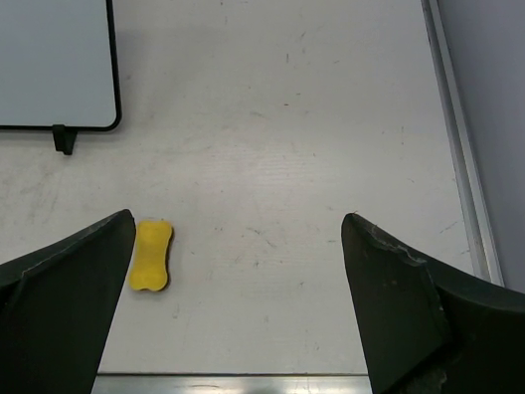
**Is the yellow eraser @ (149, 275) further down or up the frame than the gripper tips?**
In the frame, the yellow eraser @ (149, 275) appears further down.

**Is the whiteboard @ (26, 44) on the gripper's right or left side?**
Left for the whiteboard @ (26, 44).

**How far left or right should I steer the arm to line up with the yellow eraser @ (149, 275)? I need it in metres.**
0.100 metres to the left or so.

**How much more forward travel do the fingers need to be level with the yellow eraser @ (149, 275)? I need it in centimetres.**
Something like 9.2 centimetres.

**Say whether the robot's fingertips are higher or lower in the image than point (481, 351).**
In the image, the robot's fingertips appear higher than point (481, 351).

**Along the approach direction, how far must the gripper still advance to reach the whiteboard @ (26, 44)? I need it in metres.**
Approximately 0.293 metres.

